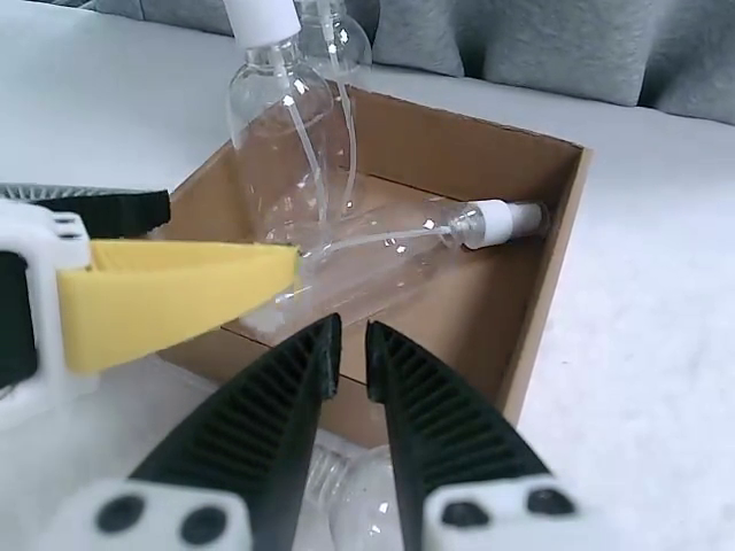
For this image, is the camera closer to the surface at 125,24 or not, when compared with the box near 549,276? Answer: no
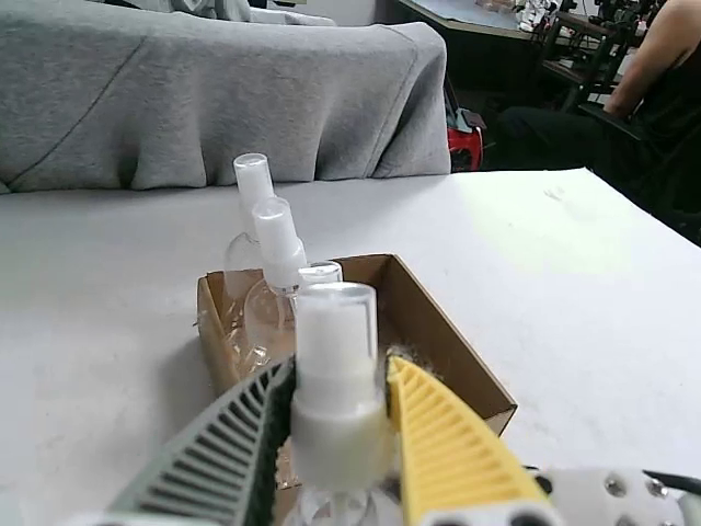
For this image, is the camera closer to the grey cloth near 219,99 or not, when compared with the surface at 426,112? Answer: yes
